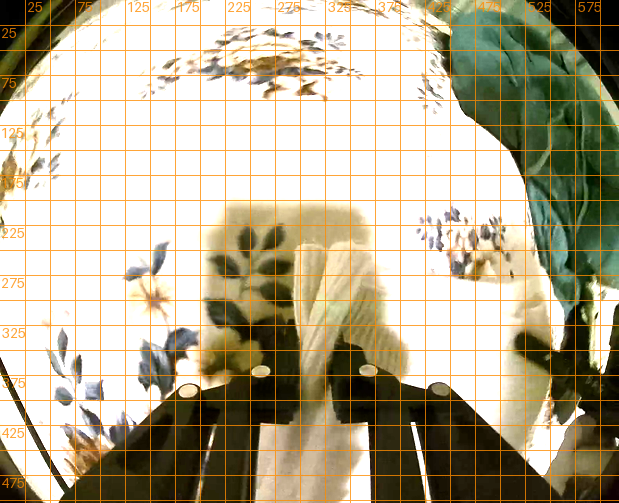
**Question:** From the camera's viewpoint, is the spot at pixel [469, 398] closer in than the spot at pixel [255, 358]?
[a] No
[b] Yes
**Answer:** [a] No

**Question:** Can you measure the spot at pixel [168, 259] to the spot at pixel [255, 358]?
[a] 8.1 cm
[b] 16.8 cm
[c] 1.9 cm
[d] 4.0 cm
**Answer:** [a] 8.1 cm

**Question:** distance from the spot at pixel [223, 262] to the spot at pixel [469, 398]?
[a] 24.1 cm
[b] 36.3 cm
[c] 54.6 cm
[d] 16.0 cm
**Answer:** [a] 24.1 cm

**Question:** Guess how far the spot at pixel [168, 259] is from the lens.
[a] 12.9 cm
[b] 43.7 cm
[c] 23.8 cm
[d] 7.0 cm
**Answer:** [a] 12.9 cm

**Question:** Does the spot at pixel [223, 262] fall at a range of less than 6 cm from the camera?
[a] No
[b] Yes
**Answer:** [a] No

